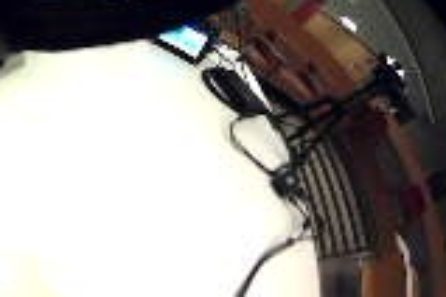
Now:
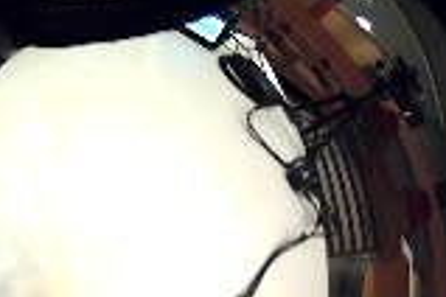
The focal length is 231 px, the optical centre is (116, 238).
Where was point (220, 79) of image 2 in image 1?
[204, 92]
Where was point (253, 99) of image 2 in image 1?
[236, 110]
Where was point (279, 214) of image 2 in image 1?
[265, 220]
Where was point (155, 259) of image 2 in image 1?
[145, 270]
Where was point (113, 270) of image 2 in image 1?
[105, 282]
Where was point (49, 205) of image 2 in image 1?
[42, 223]
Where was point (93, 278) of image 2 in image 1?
[87, 291]
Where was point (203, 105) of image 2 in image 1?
[187, 118]
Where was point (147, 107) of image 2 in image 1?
[133, 124]
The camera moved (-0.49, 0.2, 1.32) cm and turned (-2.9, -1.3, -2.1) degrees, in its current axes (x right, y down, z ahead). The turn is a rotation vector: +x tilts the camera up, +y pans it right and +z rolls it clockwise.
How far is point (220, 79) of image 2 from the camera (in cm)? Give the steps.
In image 1: (204, 92)
Lens distortion: too large to triangulate
Depth ≈ 32.4 cm
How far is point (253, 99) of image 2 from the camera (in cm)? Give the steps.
In image 1: (236, 110)
Lens distortion: too large to triangulate
Depth ≈ 32.7 cm
